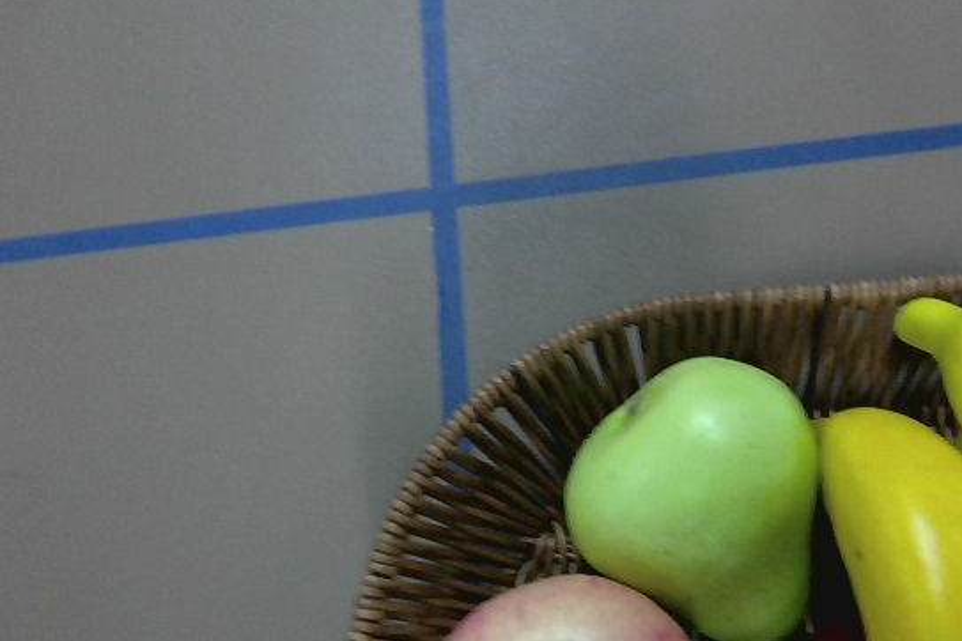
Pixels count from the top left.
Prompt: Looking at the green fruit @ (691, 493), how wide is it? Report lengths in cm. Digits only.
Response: 6.8

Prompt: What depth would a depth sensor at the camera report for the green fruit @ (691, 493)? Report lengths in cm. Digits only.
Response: 21.6

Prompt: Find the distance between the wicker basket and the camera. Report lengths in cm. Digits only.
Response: 26.7

